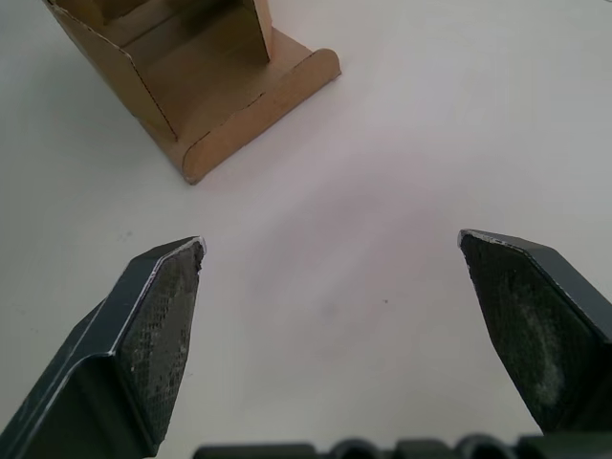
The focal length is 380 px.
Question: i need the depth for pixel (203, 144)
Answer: around 178 mm

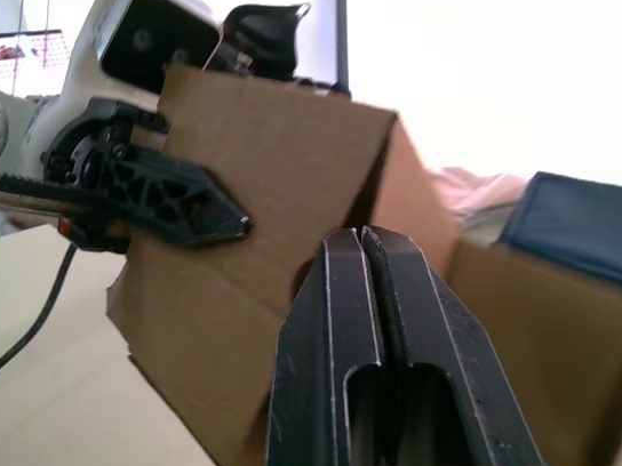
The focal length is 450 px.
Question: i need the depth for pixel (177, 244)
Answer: around 145 mm

